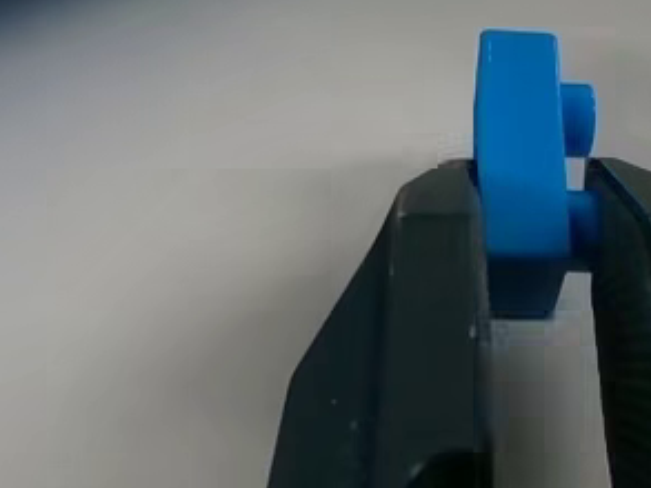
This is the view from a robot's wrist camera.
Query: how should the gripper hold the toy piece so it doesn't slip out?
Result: firm, even grip on both sides
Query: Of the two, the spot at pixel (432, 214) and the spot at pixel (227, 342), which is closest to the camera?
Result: the spot at pixel (432, 214)
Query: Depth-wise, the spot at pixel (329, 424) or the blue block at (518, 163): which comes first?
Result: the spot at pixel (329, 424)
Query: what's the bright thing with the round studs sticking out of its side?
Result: it's a blue toy building block.
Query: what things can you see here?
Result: blue block, dark gripper fingers, pale surface
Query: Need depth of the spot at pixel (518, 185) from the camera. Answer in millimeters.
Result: 89 mm
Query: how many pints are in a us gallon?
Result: 8 pints
